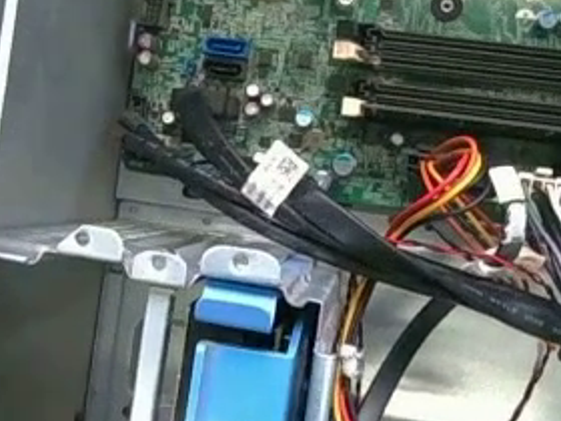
[request] So is the point at (63, 3) further from the camera than 40cm, would you say? Answer in JSON.
[reply] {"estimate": false}
[request] is the black connector at (199, 123) further away than 30cm from cam
Answer in JSON.
[reply] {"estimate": false}
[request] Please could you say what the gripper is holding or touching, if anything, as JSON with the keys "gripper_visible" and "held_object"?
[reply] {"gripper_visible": false, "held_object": null}
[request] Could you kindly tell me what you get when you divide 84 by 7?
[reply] Dividing 84 by 7 gives 12.
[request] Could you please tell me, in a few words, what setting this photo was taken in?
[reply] Inside an open computer case
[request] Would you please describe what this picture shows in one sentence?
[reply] The picture shows the inside of a computer, with a green circuit board, memory slots, thick black cables, bundles of coloured wires and a bright blue plastic part in a metal frame.
[request] How much farther from the viewer is the point at (499, 401) than the point at (191, 269)? Answer in centimetres. Answer in JSON.
[reply] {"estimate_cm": 14.8}
[request] In this picture, how far from the camera is the point at (417, 303)? Answer in centimetres. Answer in JSON.
[reply] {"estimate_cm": 32.6}
